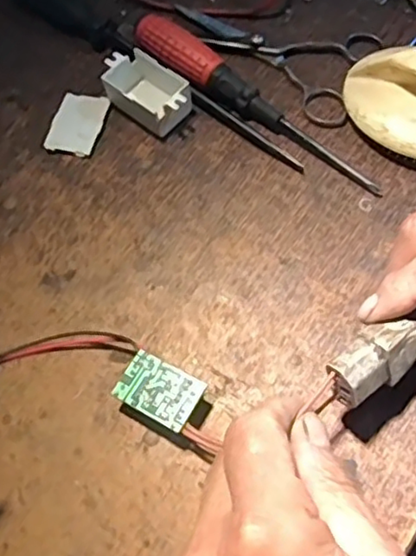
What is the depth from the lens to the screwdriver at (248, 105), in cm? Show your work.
Opposite edges: (137, 22), (381, 194)
Physical span parallel to the image plane ≈ 16.4 cm
Apparent span = sqrt((381 - 137)^2 + (194 - 22)^2) = 299 px
Focal length ≈ 630 px
Distance from the camera = focal length * physical span / apparent span = 630 * 16.4 / 299 = 34.6 cm
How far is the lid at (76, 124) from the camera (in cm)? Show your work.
Opposite edges: (89, 95), (66, 153)
Physical span parallel to the image plane ≈ 3.4 cm
Apparent span = sqrt((89 - 66)^2 + (153 - 95)^2) = 62 px
Distance from the camera = focal length * physical span / apparent span = 630 * 3.4 / 62 = 34.5 cm
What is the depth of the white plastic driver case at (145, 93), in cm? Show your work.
Opposite edges: (106, 60), (184, 118)
Physical span parallel to the image plane ≈ 5.4 cm
Apparent span = sqrt((184 - 106)^2 + (118 - 60)^2) = 97 px
Distance from the camera = focal length * physical span / apparent span = 630 * 5.4 / 97 = 35.1 cm
